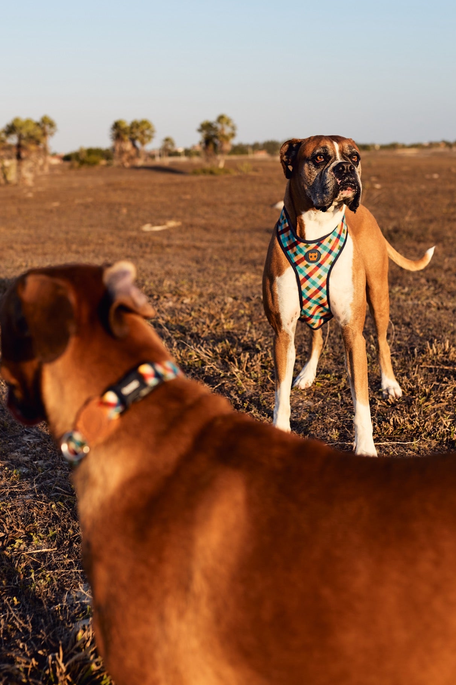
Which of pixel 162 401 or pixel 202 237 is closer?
pixel 162 401

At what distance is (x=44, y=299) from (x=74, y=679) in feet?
5.56

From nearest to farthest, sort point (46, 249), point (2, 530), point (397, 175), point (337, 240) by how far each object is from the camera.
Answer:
1. point (2, 530)
2. point (337, 240)
3. point (46, 249)
4. point (397, 175)

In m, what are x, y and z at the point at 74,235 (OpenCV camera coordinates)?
(-4.67, -3.27, 19.49)

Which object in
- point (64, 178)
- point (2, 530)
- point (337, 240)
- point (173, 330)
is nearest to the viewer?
point (2, 530)

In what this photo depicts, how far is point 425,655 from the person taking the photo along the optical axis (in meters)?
1.45

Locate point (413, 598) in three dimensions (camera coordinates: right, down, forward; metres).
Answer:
(0.40, 0.55, 1.44)

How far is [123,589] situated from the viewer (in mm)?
1598

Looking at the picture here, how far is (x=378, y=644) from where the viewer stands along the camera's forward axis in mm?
1452

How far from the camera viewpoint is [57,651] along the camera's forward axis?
2.79 metres

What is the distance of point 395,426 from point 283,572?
3588mm

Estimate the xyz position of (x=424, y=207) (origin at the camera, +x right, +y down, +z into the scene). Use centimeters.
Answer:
(737, -508, 2400)

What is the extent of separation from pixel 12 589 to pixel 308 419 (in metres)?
2.70

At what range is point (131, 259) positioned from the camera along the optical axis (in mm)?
14724

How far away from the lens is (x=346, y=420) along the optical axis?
516 cm

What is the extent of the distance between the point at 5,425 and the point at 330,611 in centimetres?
422

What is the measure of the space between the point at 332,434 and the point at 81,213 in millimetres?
24578

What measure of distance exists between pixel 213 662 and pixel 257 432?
55 cm

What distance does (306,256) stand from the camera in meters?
4.47

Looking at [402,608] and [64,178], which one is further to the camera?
[64,178]

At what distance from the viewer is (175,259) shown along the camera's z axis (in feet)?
47.2

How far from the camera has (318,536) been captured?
1523 mm
